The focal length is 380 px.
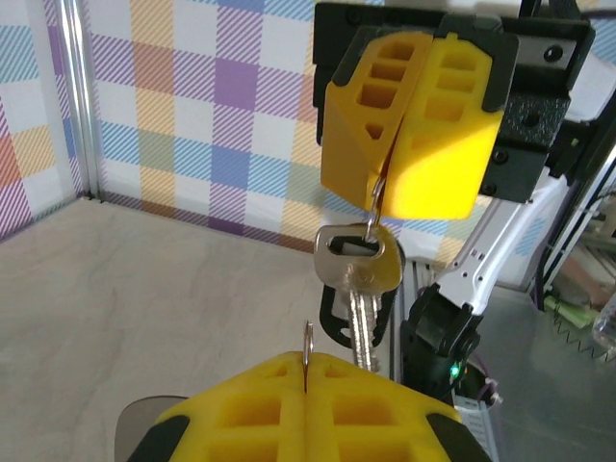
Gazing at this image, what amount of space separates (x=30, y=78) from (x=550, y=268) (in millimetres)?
1072

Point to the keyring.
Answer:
(373, 214)

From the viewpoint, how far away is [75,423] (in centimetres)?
42.7

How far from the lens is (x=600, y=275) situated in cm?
92.5

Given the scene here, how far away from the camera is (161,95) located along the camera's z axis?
79.1 centimetres

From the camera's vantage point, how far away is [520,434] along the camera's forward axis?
505 mm

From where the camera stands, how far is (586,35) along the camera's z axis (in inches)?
5.24

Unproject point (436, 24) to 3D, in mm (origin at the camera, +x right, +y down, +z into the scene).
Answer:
(49, -76, 137)

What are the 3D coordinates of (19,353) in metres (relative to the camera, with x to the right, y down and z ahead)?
(-0.372, 0.160, 0.491)

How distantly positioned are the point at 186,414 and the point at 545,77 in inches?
6.49

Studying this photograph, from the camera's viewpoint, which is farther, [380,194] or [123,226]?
[123,226]

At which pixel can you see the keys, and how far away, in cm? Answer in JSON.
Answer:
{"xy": [358, 274], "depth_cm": 10.5}

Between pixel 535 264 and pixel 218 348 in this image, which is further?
pixel 535 264

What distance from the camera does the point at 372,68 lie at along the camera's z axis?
0.380ft

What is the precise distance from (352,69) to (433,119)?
1.27 inches

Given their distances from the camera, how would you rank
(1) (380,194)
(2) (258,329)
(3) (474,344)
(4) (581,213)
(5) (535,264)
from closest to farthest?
(1) (380,194) < (3) (474,344) < (2) (258,329) < (4) (581,213) < (5) (535,264)

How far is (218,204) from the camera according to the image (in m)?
0.89

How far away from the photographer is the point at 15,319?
0.54 m

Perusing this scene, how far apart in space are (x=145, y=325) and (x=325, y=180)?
20.90 inches
